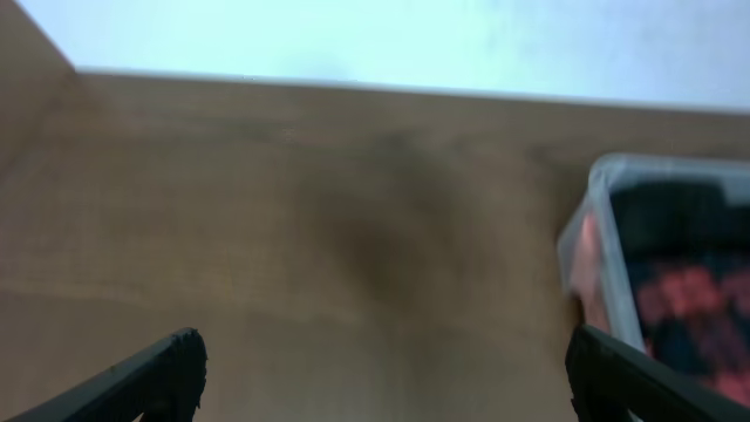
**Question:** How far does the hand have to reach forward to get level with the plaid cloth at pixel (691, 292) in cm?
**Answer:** About 16.7cm.

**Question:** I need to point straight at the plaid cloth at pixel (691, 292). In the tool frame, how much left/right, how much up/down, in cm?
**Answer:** Right: 24.6cm, down: 11.4cm.

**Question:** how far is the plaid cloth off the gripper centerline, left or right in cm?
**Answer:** Right: 24.6cm.

